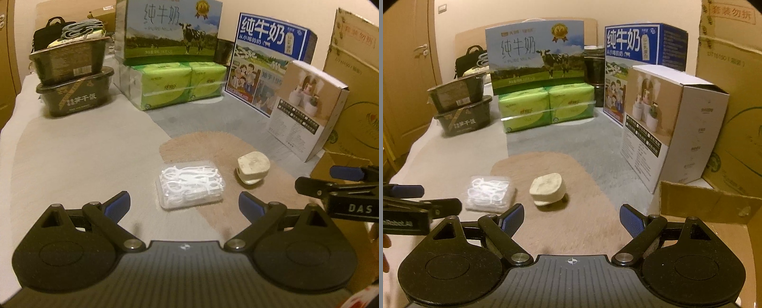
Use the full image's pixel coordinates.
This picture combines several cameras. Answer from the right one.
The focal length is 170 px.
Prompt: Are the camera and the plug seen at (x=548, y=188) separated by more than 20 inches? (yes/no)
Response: No.

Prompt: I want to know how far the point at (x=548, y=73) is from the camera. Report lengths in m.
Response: 0.443 metres.

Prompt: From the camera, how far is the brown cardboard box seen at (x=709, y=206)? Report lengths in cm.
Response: 19.1 centimetres.

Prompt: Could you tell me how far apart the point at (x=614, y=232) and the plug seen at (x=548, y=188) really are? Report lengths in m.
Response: 0.108 metres.

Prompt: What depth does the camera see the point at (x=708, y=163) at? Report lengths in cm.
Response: 26.9 centimetres.

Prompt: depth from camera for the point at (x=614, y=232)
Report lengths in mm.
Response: 219 millimetres.

